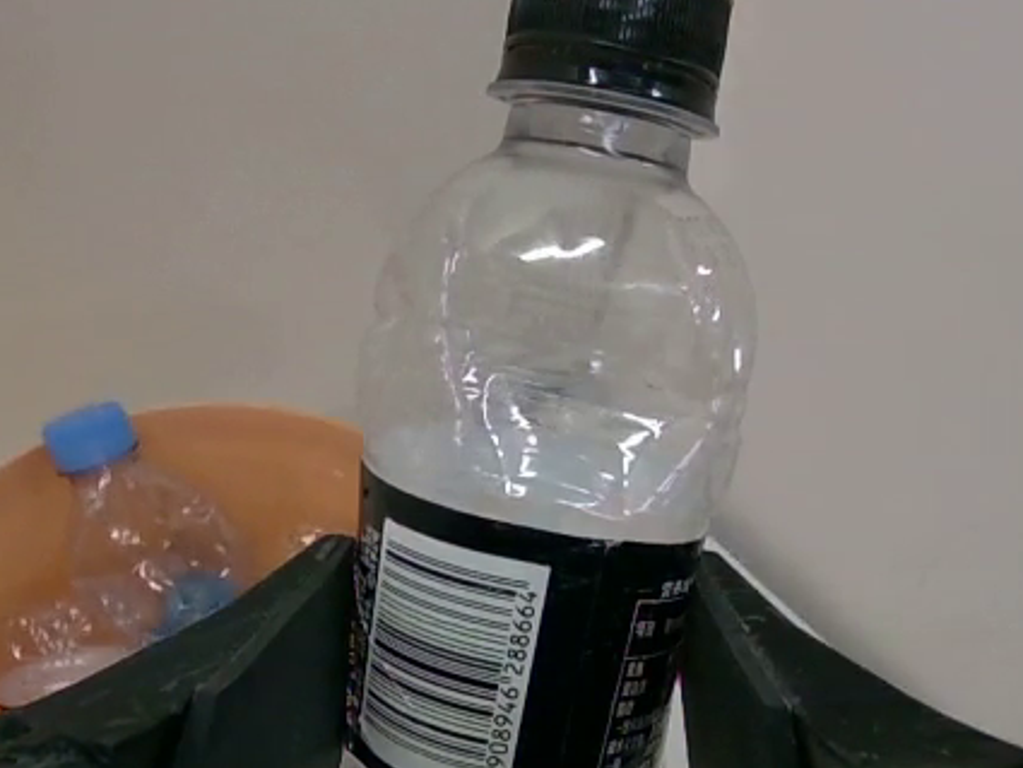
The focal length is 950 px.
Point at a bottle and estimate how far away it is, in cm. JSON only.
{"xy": [552, 371], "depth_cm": 11.8}
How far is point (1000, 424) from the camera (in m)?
0.60
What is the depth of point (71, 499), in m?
0.40
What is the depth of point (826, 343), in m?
0.68
